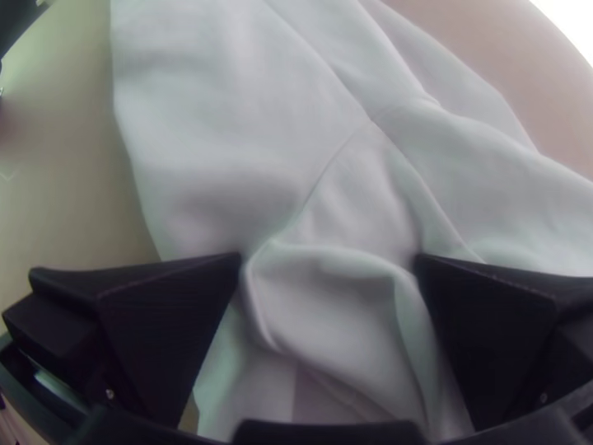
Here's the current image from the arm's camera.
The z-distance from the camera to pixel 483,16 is 13.5 cm.
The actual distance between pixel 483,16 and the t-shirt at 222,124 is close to 20.7 cm.
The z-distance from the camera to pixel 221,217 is 9.9 cm.
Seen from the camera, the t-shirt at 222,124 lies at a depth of 10.2 cm.
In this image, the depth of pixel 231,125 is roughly 10.2 cm.
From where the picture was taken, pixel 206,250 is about 10.0 cm away.
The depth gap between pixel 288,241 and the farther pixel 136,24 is 3.2 cm.
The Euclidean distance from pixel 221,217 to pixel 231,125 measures 3.5 cm.
